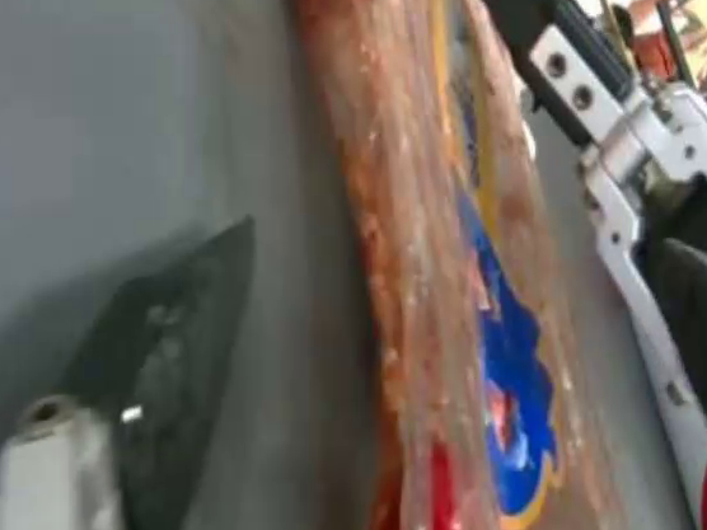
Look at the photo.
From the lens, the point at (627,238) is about 16.1 centimeters away.
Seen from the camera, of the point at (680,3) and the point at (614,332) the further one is the point at (680,3).
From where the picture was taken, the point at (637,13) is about 158.3 centimeters away.
